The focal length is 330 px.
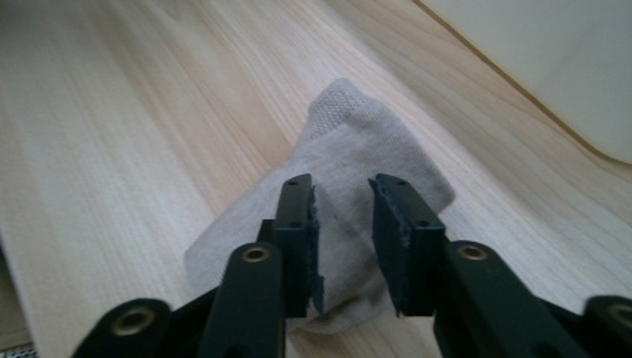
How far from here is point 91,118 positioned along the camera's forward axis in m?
0.166

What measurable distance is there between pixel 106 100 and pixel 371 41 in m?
0.144

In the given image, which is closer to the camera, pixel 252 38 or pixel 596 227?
pixel 596 227

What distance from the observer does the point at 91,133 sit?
0.532ft

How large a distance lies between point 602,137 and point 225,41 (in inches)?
7.21

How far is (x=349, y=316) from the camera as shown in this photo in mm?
95

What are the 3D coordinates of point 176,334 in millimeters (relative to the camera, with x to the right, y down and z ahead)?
(-24, 27, 56)

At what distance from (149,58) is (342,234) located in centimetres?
15.6

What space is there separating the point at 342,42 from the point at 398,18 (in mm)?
35

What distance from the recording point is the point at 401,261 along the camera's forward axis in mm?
71

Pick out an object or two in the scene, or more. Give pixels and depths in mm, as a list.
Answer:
- small beige sock (358, 149): 91 mm

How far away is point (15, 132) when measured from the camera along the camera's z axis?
16.6cm

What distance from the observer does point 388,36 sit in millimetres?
172

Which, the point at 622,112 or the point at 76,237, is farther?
the point at 76,237

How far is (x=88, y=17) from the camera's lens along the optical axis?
196mm

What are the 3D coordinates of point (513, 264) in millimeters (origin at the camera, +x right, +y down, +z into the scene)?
(77, 33, 124)

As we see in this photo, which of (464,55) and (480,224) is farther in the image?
(464,55)

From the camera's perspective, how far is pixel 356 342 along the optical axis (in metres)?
0.117
